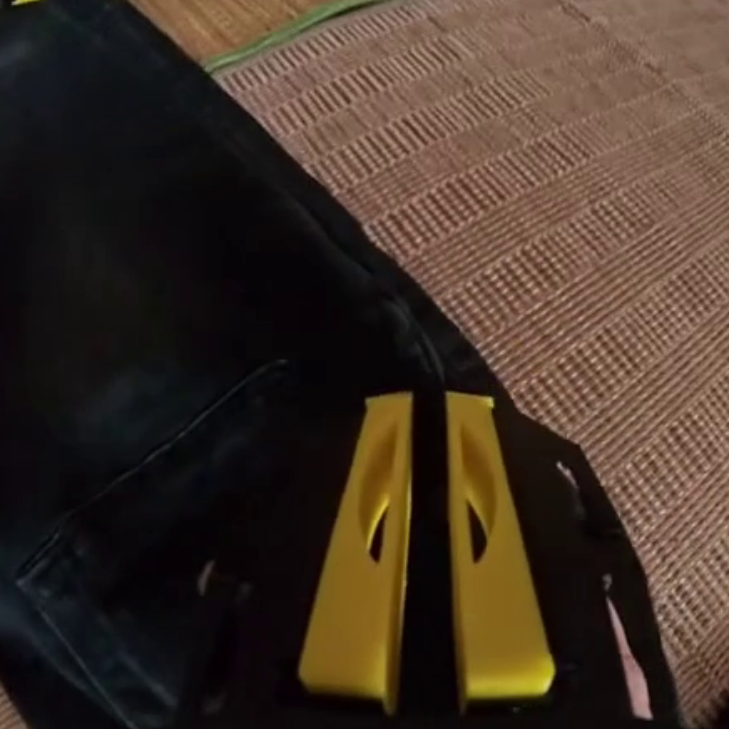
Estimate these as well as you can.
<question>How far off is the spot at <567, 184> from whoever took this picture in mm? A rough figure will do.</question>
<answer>about 289 mm</answer>
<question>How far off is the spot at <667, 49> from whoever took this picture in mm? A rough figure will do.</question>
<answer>about 345 mm</answer>
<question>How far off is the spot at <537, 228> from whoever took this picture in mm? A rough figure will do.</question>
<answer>about 278 mm</answer>
